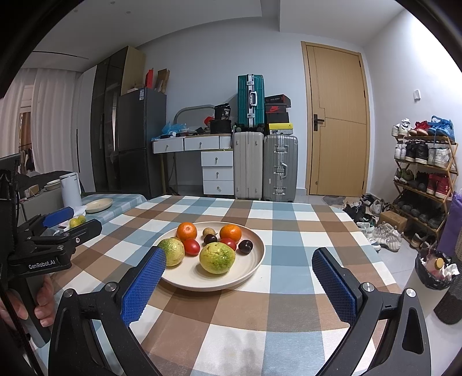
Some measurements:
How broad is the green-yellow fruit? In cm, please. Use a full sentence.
The real-world width of the green-yellow fruit is close to 5 centimetres.
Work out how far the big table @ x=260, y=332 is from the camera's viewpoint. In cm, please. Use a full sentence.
The camera sees the big table at a depth of 16 centimetres.
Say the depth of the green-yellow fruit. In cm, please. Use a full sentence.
Looking through the camera, the green-yellow fruit is about 24 centimetres away.
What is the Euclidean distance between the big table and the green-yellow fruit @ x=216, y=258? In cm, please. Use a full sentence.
The segment joining the big table and the green-yellow fruit has a length of 12 centimetres.
